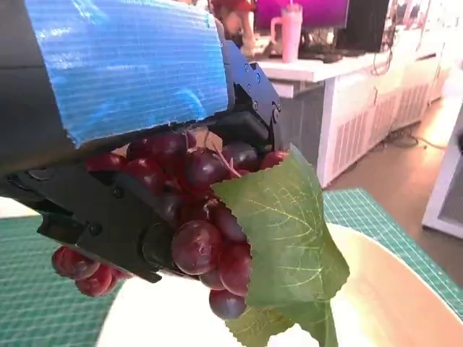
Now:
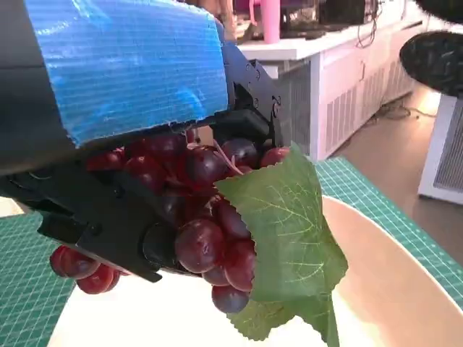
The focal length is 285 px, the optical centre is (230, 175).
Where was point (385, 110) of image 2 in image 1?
[393, 137]
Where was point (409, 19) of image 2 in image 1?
[423, 51]
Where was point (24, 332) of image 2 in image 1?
[50, 339]
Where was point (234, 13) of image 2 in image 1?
[254, 30]
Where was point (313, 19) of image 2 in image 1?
[330, 42]
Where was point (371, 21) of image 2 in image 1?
[387, 50]
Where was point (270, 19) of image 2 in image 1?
[289, 39]
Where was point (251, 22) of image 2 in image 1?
[271, 40]
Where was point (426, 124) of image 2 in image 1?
[433, 155]
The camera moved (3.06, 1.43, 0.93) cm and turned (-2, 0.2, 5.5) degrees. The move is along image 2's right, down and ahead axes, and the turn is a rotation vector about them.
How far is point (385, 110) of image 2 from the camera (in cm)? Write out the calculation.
In image 1: (393, 137)
Lens distortion: small
Without the rotation = (393, 137) rotated by (2, -0.2, -5.5) degrees = (388, 111)
Shift in x = 388 - 385 = 3 px, too small to triangulate
Depth ~ 279.6 cm
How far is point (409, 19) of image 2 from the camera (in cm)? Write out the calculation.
In image 1: (423, 51)
Lens distortion: small
Without the rotation = (423, 51) rotated by (2, -0.2, -5.5) degrees = (411, 21)
Shift in x = 411 - 409 = 2 px, too small to triangulate
Depth ~ 269.3 cm
